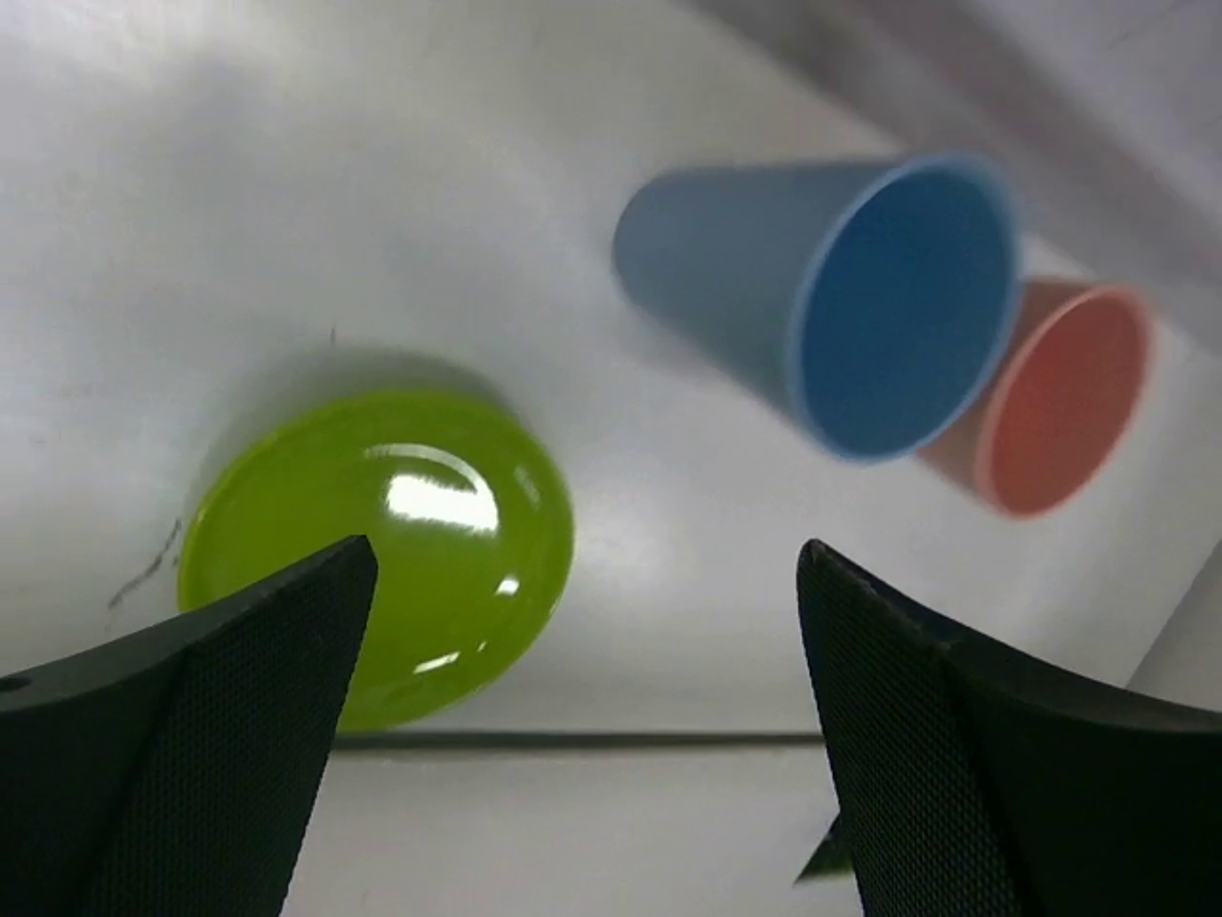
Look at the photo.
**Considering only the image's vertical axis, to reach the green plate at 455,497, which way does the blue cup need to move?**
down

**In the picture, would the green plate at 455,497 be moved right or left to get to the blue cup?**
right

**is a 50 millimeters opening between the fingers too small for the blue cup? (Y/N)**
Y.

